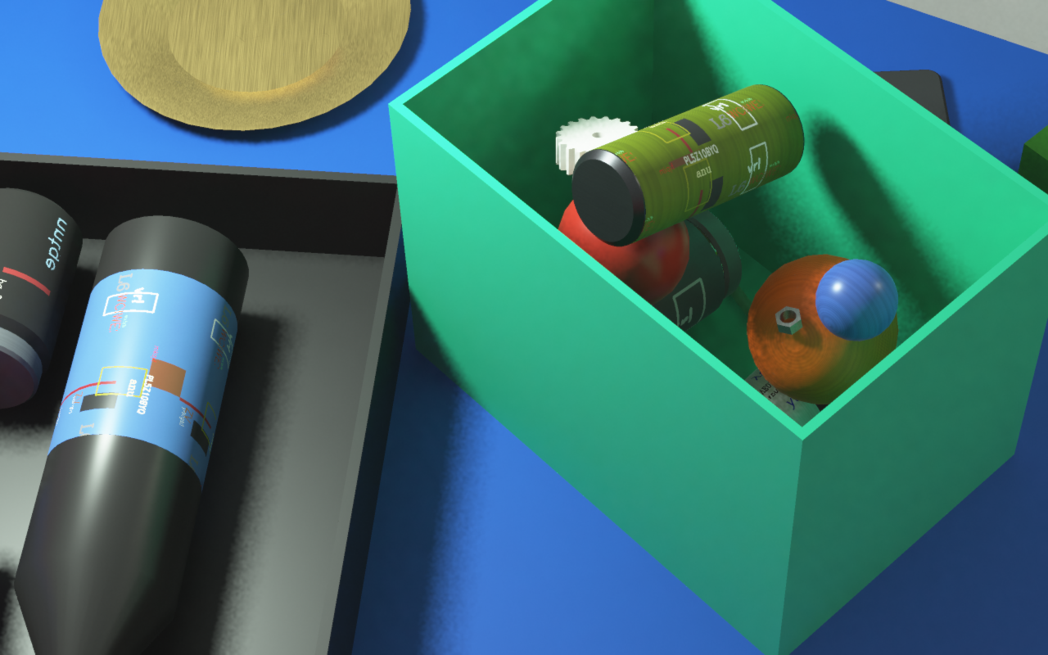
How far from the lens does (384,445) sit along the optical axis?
138.1 cm

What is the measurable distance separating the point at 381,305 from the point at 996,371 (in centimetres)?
35.0

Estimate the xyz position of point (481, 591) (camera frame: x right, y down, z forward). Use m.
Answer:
(-0.024, 0.149, 1.327)

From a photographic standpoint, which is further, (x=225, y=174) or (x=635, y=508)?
(x=225, y=174)

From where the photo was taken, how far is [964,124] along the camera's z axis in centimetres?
152.5

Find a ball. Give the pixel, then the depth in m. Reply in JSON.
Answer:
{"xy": [856, 300], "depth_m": 1.212}

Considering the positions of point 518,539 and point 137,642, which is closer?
point 137,642

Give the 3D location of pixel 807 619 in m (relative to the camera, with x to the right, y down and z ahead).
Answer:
(0.154, 0.159, 1.284)

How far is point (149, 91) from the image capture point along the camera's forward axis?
1.544 meters

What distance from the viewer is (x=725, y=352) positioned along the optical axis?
1418mm

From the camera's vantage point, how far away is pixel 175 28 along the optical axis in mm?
1592

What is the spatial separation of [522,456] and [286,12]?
395mm

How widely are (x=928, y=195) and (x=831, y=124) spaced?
71mm

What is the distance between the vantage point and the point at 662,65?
140.9 centimetres

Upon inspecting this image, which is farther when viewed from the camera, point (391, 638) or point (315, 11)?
point (315, 11)

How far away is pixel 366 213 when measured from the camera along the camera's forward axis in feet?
4.713

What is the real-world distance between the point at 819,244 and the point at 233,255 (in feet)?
1.133

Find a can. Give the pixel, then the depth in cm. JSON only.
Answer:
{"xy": [687, 164], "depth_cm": 122.9}

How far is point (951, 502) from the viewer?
52.82 inches
